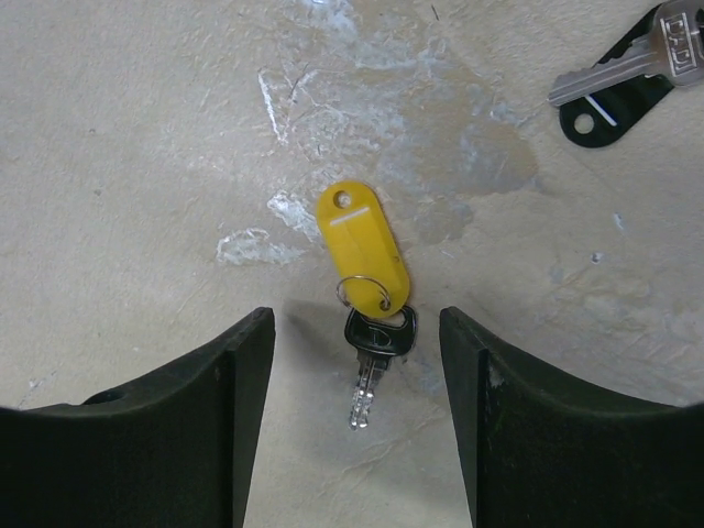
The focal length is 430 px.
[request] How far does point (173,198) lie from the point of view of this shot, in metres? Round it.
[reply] Around 0.16 metres.
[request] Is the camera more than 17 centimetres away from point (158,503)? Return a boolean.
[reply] false
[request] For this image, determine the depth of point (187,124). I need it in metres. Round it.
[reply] Close to 0.15 metres.
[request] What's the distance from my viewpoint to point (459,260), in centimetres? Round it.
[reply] Roughly 15 centimetres from the viewpoint.
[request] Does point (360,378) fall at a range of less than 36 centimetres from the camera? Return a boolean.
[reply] true
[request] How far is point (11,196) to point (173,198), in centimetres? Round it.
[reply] Looks like 7 centimetres.
